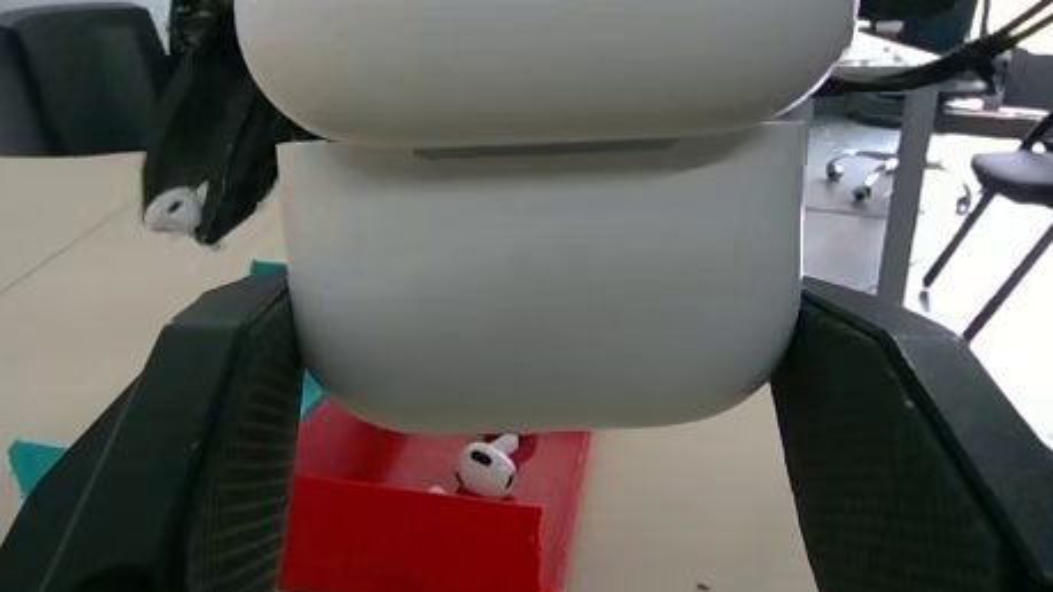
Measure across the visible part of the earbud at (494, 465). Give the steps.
Actual size ~ 1.7 cm
Endpoints: (457, 465), (515, 465)
Size in pixels = 515 - 457 = 58 px
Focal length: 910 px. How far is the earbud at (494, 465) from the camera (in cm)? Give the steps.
Distance from the camera = focal length * actual size / size in pixels = 910 * 1.7 / 58 = 26.7 cm
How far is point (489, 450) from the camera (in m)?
0.273
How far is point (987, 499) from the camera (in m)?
0.060
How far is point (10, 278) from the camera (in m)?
0.533
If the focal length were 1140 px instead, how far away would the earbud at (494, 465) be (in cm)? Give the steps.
Distance from the camera = focal length * actual size / size in pixels = 1140 * 1.7 / 58 = 33.4 cm
